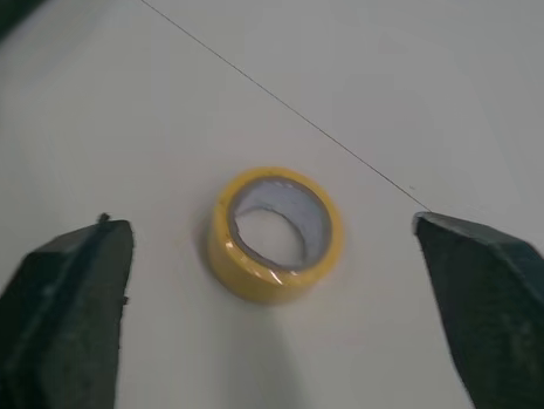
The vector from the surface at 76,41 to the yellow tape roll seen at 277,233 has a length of one hundred twenty-one millimetres.
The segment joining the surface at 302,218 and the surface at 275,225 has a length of ten millimetres.
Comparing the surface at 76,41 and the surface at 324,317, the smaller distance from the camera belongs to the surface at 324,317.
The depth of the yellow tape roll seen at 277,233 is one hundred sixty-seven millimetres.
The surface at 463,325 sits eighty-two millimetres from the camera.
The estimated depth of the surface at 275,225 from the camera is one hundred sixty-eight millimetres.
